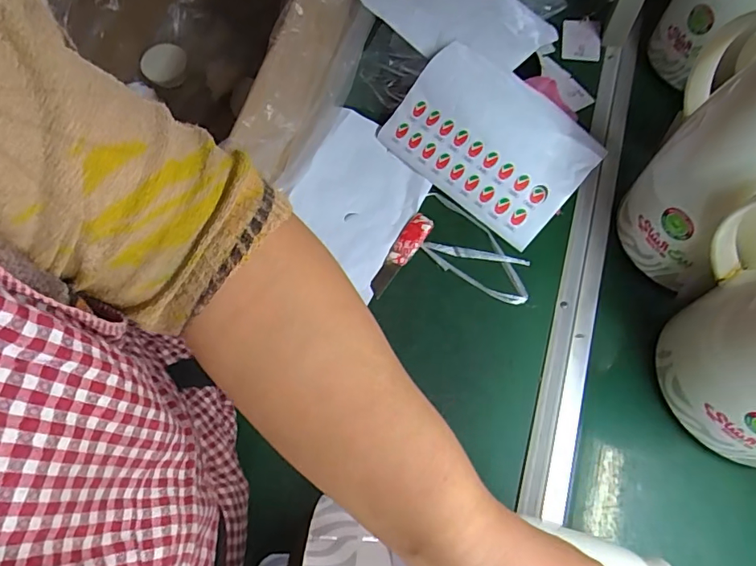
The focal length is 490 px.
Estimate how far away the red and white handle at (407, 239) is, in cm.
54.4
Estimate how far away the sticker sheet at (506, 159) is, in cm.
57.0
